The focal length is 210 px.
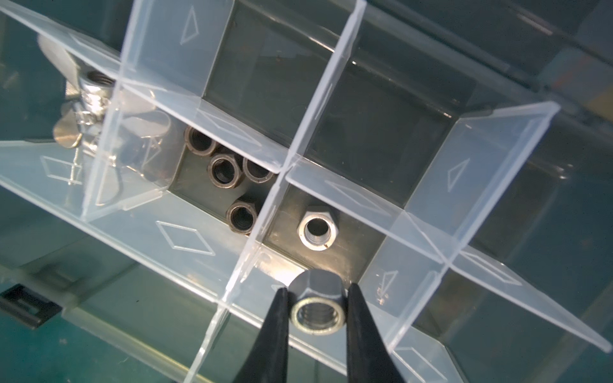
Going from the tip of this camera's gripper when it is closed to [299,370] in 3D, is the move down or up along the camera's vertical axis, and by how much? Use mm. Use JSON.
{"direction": "down", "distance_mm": 71}

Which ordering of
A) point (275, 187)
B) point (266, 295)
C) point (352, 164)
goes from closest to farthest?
1. point (275, 187)
2. point (266, 295)
3. point (352, 164)

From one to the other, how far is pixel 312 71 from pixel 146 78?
0.082 m

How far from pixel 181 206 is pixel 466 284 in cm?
19.0

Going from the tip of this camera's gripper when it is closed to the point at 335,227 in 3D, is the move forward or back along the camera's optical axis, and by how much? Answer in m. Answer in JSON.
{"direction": "forward", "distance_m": 0.037}

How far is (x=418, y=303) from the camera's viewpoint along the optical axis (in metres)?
0.088

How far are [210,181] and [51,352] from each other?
0.222m

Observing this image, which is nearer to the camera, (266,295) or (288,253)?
(266,295)

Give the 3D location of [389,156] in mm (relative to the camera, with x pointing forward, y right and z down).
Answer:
(130, 51, -16)

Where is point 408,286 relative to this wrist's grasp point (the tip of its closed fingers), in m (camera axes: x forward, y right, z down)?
(0.000, 0.045, -0.008)

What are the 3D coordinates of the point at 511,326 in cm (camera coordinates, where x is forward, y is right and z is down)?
(12.0, 11.6, 7.4)

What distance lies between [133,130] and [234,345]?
0.135 metres

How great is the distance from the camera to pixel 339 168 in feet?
0.440

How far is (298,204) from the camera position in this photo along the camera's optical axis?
142 mm

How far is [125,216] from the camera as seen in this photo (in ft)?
0.351

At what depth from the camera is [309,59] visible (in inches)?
4.91

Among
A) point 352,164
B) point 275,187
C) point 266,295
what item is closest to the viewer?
point 275,187

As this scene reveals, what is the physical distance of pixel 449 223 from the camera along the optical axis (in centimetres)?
9.1

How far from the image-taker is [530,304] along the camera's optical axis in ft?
0.266

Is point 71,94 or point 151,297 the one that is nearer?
point 71,94

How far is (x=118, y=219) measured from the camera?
103 millimetres

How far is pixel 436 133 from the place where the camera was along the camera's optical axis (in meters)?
0.125

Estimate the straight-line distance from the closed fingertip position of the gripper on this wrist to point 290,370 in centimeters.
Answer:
8.9

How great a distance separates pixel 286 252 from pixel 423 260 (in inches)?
3.36

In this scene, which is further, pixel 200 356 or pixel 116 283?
pixel 116 283

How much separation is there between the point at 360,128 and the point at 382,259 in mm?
75

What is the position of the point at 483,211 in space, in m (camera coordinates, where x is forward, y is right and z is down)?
(0.077, 0.064, 0.009)
